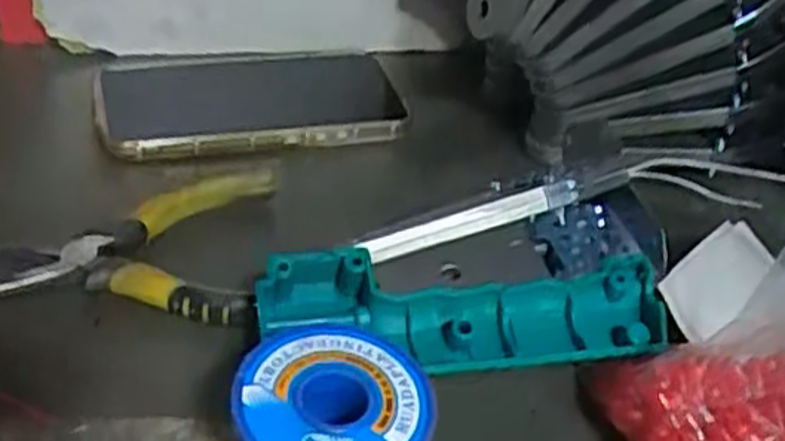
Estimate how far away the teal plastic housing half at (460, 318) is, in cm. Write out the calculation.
Edges: (256, 307), (667, 318)
Real size ≈ 16.7 cm
Size in the image = √((667 − 256)² + (318 − 307)²) = 411 px
Focal length ≈ 910 px
Depth = focal length × real size / size in the image = 910 × 16.7 / 411 = 37.0 cm
